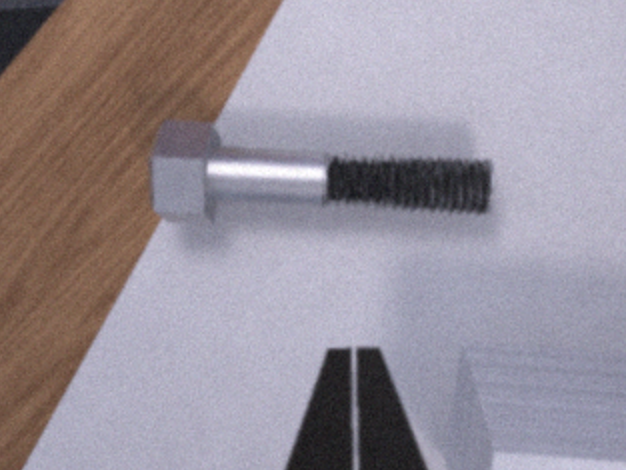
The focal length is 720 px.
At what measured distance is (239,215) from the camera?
266 mm

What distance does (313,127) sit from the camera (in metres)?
0.253

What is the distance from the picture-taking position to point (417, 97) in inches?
9.73

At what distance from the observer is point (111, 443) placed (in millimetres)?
303

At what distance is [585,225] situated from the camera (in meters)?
0.259

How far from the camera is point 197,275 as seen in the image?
27.5 centimetres

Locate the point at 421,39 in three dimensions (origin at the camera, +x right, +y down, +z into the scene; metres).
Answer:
(0.037, -0.067, 0.240)

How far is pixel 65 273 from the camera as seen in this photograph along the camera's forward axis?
10.97 inches

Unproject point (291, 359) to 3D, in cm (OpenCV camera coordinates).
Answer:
(-0.8, 4.8, 28.5)

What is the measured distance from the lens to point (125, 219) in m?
0.270

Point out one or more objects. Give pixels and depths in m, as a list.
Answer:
- bolt (301, 179): 0.234 m
